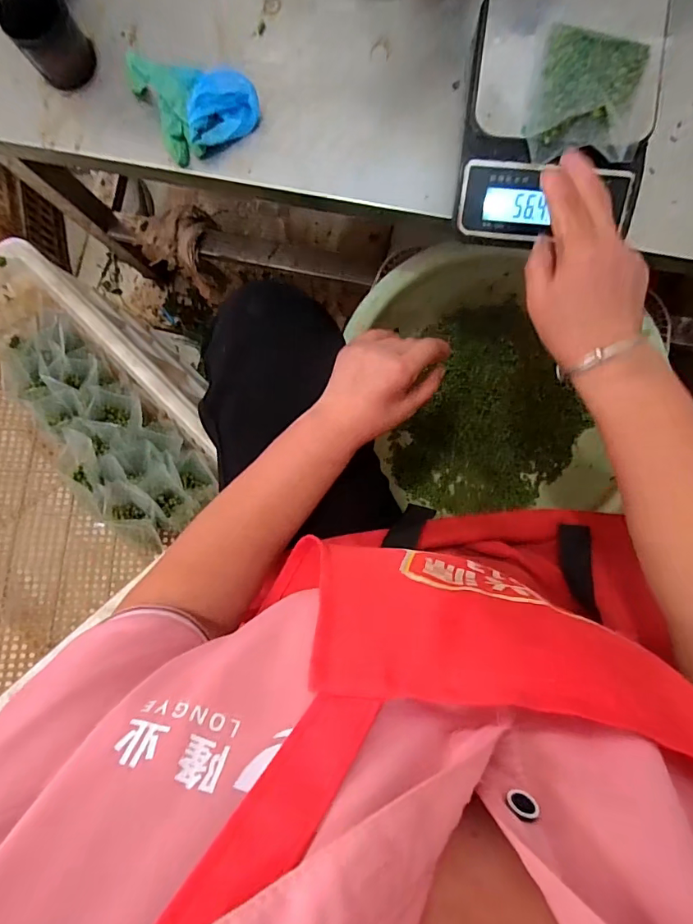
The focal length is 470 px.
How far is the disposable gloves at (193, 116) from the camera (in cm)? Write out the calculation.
Edge pixels: (132, 93), (257, 93)
Physical span ≈ 11.9 cm
Apparent span = 257 - 132 = 125 px
Distance = focal length × physical span / apparent span = 470 × 11.9 / 125 = 44.7 cm
